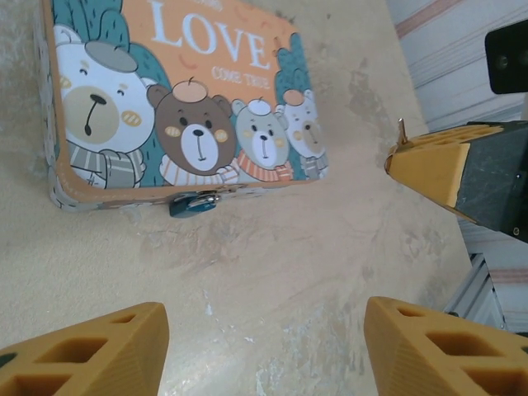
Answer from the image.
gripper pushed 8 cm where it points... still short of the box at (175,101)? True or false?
true
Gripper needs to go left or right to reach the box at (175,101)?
left
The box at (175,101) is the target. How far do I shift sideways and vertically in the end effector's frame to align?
left: 5.0 cm; up: 4.2 cm
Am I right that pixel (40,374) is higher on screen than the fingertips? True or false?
false
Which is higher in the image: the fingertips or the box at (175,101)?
the box at (175,101)
